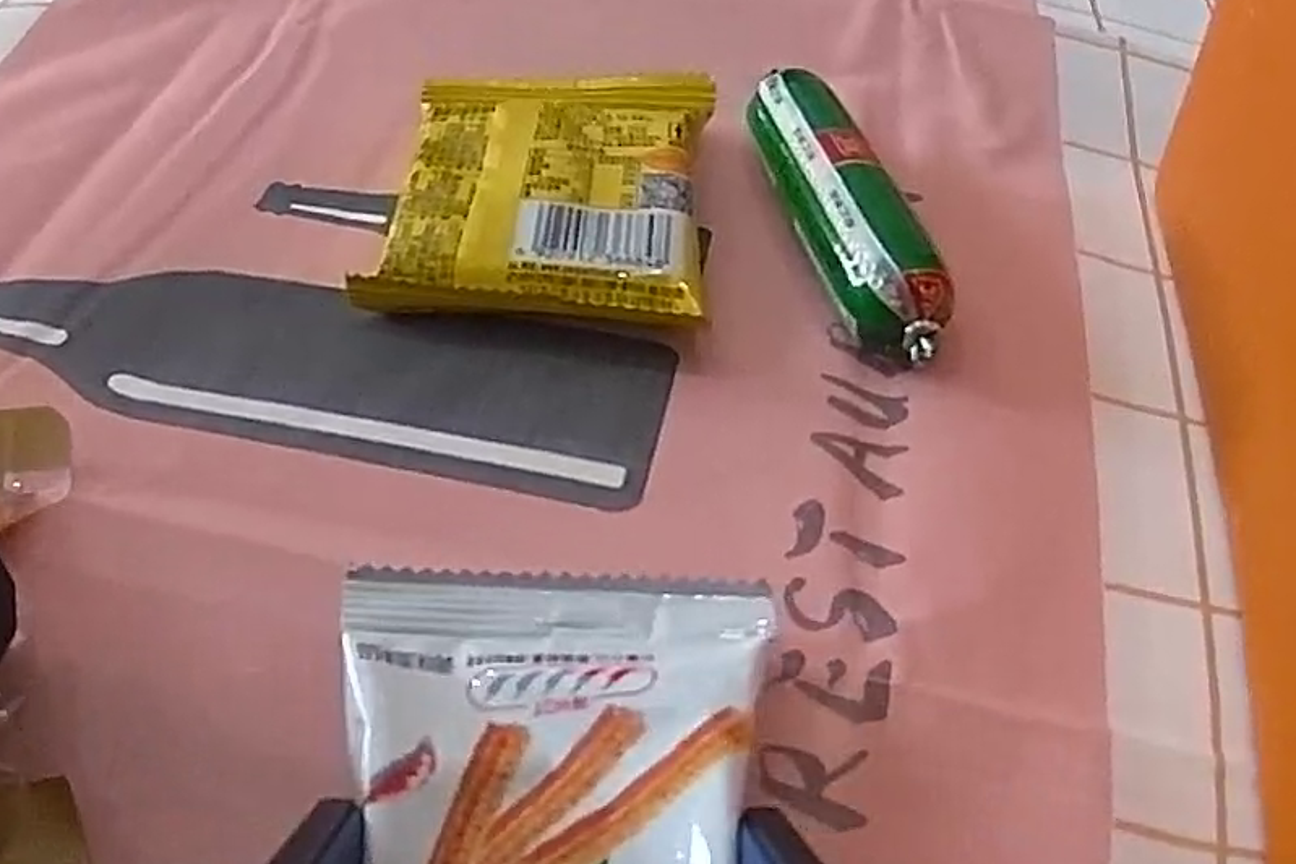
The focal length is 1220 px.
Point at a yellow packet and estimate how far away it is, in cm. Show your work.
Position in the image: (549, 192)
Edge pixels: (404, 187), (693, 201)
Span in pixels = √((693 − 404)² + (201 − 187)²) = 289 px
True span ≈ 6.0 cm
Distance = focal length × true span ÷ span in pixels = 1220 × 6.0 ÷ 289 = 25.3 cm
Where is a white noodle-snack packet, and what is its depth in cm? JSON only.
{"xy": [549, 741], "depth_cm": 14.3}
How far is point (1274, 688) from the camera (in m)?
0.175
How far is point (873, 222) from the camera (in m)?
0.223
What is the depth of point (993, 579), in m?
0.197
